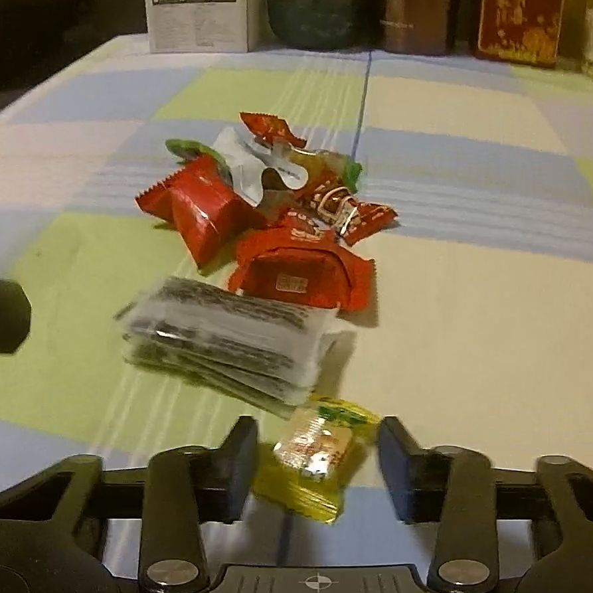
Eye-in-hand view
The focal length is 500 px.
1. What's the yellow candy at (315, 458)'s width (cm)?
3 cm wide.
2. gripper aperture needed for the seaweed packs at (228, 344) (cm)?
4 cm wide.
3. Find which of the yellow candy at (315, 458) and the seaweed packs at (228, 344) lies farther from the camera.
The seaweed packs is further.
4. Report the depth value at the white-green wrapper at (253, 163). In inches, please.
Close to 11 in.
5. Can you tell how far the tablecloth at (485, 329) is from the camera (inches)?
8 in, roughly.
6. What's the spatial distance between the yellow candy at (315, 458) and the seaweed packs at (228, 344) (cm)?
About 6 cm apart.
